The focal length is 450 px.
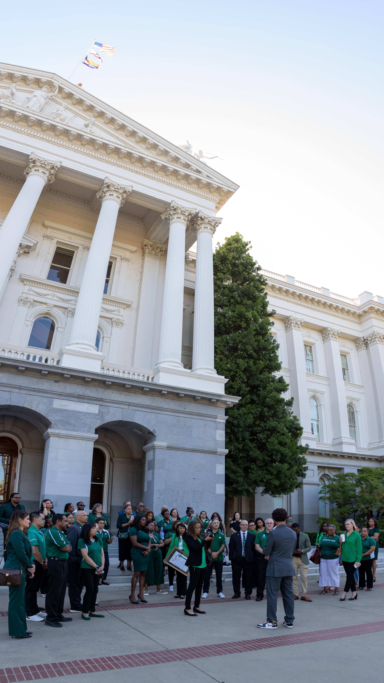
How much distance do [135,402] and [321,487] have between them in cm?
1915

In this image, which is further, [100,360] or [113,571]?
[100,360]

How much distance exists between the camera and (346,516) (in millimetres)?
28312

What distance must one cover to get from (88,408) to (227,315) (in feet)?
36.1

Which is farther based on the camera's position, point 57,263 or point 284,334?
point 284,334

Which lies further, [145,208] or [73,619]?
[145,208]

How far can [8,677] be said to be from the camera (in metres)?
5.21

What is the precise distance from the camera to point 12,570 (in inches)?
254

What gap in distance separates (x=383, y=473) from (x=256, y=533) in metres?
20.1

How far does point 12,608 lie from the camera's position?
262 inches

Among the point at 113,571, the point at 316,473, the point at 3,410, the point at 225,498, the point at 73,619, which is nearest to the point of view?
the point at 73,619

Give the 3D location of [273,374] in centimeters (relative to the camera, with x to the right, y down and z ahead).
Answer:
(593, 237, 3303)

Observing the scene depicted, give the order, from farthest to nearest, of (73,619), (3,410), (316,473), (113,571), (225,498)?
(316,473) → (225,498) → (3,410) → (113,571) → (73,619)

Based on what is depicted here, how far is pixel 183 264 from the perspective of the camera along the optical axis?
887 inches

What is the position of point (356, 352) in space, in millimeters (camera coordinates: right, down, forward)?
(14505, 981, 40062)

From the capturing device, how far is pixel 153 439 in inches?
719

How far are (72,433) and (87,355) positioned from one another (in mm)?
3174

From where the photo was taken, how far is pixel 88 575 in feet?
26.1

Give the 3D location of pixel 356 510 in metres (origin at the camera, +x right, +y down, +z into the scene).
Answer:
(9.88, 10.14, 27.28)

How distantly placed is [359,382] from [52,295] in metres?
27.3

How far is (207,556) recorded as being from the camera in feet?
30.9

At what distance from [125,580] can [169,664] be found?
6.30 meters

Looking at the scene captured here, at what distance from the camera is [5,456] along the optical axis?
19.8 meters
